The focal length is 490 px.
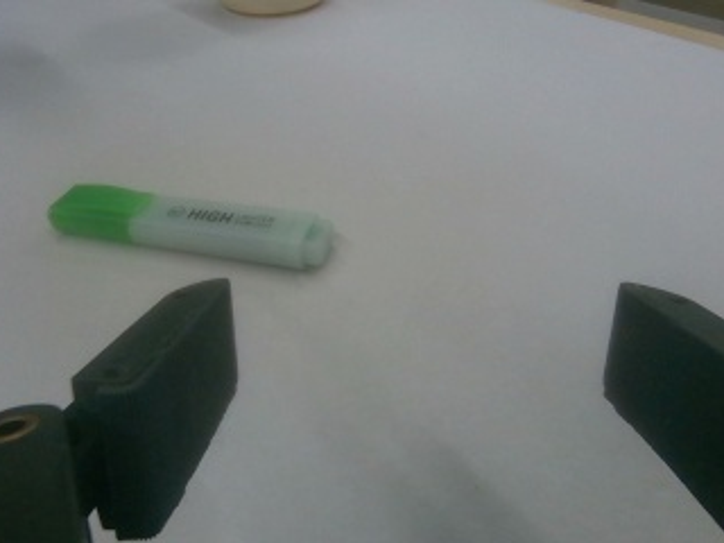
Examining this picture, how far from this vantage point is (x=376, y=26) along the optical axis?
0.375 metres

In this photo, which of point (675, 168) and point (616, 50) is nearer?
point (675, 168)

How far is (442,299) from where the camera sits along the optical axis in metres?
0.184

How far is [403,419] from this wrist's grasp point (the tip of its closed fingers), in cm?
5.4

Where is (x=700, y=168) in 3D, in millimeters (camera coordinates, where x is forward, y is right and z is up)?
(237, 168, 51)

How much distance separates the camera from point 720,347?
72mm

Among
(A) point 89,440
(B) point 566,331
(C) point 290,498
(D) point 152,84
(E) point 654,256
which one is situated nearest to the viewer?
(A) point 89,440

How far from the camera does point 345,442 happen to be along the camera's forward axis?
14.7cm

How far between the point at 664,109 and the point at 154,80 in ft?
1.024

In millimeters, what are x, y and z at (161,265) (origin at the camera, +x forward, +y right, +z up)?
(201, -81, 2)

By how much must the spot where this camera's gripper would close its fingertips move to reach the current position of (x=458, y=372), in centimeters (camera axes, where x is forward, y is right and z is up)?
(5.0, 2.0, -2.5)

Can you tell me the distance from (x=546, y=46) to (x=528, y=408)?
290mm

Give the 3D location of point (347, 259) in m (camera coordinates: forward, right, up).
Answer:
(0.201, -0.006, 0.005)

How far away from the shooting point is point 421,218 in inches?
8.53

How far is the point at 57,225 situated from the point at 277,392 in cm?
12.8

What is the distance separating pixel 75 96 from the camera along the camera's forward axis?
0.306 metres

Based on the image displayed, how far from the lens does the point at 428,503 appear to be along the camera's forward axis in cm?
13.4

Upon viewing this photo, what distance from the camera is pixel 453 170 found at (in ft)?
0.792

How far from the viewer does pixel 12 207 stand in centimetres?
23.0

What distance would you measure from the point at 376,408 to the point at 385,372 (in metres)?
0.014

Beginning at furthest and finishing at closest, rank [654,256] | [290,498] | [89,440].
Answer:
[654,256], [290,498], [89,440]

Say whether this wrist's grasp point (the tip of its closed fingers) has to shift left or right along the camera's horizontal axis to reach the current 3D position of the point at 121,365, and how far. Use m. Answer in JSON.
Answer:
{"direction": "left", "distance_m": 0.045}

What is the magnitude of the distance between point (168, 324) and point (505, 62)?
0.315 metres

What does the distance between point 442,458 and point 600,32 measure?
35.4 cm

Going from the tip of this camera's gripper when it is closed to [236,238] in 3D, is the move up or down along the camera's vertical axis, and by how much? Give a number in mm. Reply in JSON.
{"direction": "up", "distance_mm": 22}

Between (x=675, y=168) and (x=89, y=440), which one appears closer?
(x=89, y=440)
